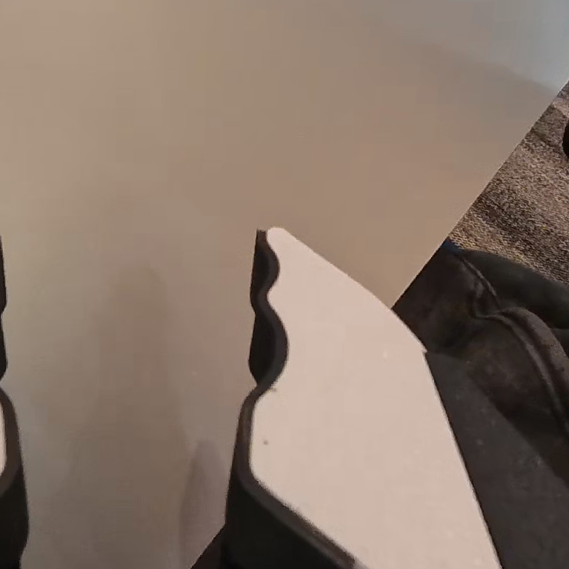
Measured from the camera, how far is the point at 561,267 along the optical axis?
1.47 m

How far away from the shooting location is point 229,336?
0.21m

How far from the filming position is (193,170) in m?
0.23

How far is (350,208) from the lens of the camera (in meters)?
0.26

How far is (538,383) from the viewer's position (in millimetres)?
349

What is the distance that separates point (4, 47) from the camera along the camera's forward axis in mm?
217
